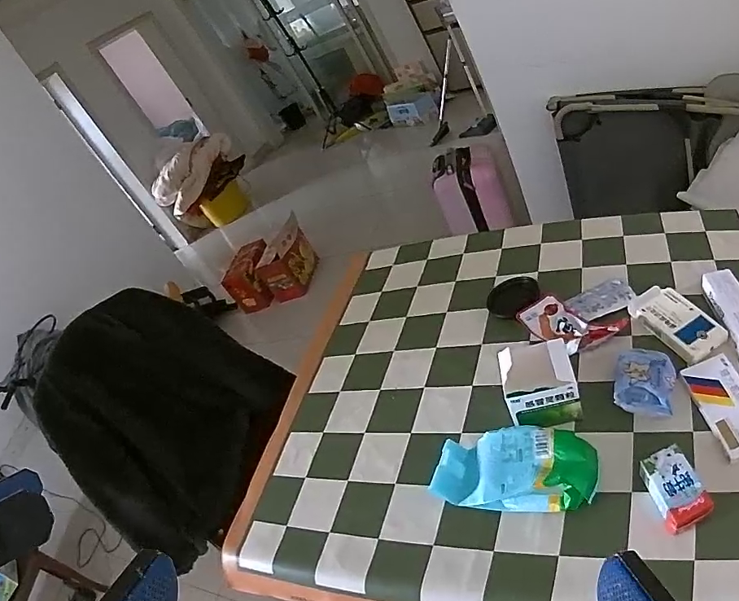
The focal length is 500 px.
How much distance separates the camera from the open white-green box, in inches? Round it. Tell me briefly. Answer: 21 in or so.
How far is it from the surface at 19,209 over to the crumpled blue wrapper at 644,381, in inches? Round it. Tell me briefly. Answer: Around 101 in.
Can you tell if the surface at 306,34 is closer to the camera than the surface at 623,37? Answer: No.
What is the depth value of the small red-blue carton, in inches? Round it. Answer in a sentence. Answer: The depth is 16 in.
the surface at 37,262 further from lens than the surface at 729,594 Answer: Yes.
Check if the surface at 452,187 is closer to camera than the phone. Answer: I can't tell, because I don't see any phone.
Is a black lid in the frame? Answer: Yes.
